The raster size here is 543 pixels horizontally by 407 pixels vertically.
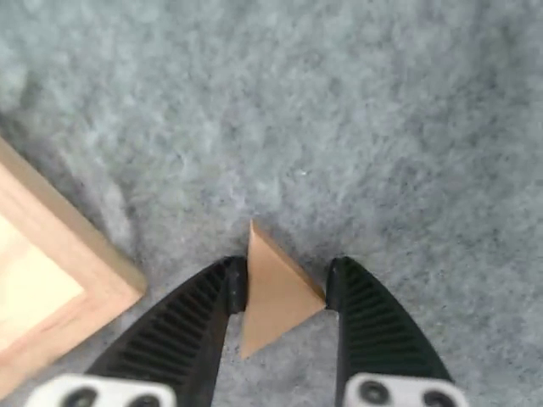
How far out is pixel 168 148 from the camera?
0.10 metres

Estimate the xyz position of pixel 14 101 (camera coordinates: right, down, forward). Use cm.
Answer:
(-6.1, -2.4, 9.4)

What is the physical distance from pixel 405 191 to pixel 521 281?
0.185 feet

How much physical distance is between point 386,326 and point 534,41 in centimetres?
8.4

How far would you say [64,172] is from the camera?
10.1 centimetres

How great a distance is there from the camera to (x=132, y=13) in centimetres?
8.9

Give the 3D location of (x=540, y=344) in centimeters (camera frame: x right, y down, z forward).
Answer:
(10.1, 5.4, 14.1)

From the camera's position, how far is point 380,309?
97mm

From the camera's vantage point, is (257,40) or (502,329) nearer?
(257,40)

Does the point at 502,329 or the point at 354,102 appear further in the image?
the point at 502,329

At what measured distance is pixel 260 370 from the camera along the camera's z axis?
0.13 metres

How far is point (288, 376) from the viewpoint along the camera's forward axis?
136mm

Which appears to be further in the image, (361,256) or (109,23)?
(361,256)

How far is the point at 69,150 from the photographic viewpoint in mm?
99

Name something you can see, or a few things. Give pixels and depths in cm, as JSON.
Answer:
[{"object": "tan triangle", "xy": [274, 296], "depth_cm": 11.3}]

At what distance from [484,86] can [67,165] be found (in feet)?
0.37

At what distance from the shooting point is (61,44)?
0.09m

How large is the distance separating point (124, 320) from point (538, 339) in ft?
0.47
